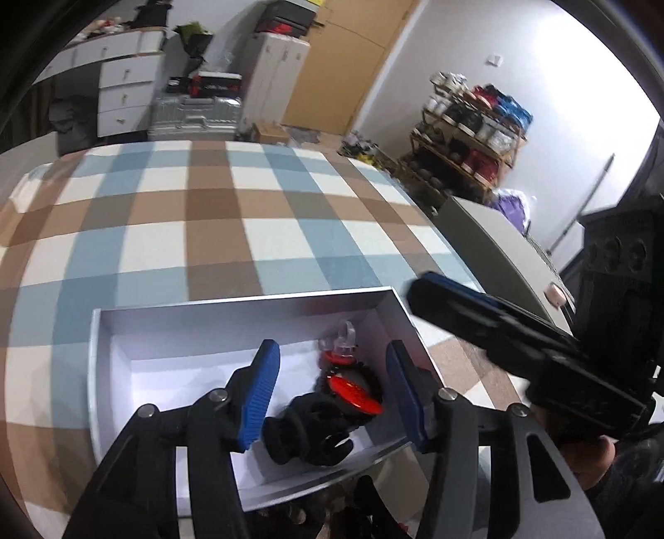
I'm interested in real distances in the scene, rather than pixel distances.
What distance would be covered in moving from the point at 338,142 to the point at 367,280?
209.8 centimetres

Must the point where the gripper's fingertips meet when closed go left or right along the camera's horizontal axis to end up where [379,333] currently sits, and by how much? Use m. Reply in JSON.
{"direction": "right", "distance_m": 0.034}

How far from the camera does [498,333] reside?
0.09 m

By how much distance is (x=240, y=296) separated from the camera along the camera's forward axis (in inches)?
7.87

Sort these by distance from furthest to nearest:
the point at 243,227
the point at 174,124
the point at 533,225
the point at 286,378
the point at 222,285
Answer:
the point at 533,225
the point at 174,124
the point at 243,227
the point at 222,285
the point at 286,378

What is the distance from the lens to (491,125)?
3.337 ft

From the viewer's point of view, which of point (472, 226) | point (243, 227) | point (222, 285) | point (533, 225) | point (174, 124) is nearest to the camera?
point (222, 285)

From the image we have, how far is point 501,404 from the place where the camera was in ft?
0.74

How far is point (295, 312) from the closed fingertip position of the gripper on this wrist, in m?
0.04

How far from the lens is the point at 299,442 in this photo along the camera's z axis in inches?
4.69

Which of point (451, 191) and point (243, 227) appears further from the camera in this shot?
point (451, 191)

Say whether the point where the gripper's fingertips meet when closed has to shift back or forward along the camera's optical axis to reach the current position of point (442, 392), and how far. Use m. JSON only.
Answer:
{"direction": "back", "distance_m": 0.056}

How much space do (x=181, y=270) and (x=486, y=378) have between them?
1.098 ft

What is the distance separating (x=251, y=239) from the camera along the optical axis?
0.25m

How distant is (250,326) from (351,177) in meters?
0.38

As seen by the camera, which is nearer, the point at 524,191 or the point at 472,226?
the point at 472,226

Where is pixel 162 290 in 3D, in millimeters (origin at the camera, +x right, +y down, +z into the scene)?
(-136, 6, 173)

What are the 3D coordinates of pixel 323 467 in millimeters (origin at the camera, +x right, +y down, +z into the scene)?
(-6, 118, 133)

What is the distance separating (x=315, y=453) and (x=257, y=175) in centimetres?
34.2

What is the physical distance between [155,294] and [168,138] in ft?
3.96

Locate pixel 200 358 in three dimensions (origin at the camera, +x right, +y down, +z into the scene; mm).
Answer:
(-89, 50, 151)

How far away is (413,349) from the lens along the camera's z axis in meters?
0.16

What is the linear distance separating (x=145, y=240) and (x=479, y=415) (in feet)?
0.89

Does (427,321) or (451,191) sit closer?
(427,321)

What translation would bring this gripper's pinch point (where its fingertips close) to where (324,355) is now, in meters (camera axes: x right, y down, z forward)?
(-0.006, 0.020, 0.059)

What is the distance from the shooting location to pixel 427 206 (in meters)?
1.50

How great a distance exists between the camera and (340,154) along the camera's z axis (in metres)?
1.73
